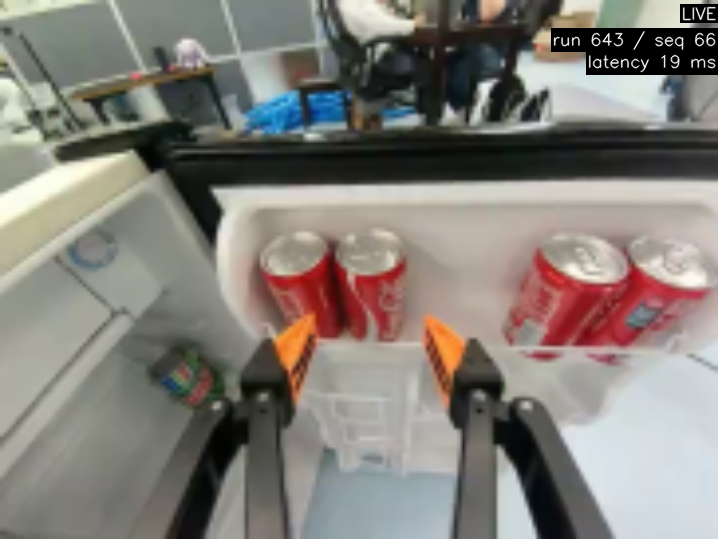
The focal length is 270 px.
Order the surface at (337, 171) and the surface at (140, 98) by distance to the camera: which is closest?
surface at (337, 171)
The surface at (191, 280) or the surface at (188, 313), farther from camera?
surface at (188, 313)
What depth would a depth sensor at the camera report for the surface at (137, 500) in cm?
47.0
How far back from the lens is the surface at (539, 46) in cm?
471.0
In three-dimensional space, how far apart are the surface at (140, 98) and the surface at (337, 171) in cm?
329.4
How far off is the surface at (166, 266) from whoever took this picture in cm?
29.0
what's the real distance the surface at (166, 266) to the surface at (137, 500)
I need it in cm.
49.7
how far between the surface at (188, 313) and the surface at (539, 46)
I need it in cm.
689.8
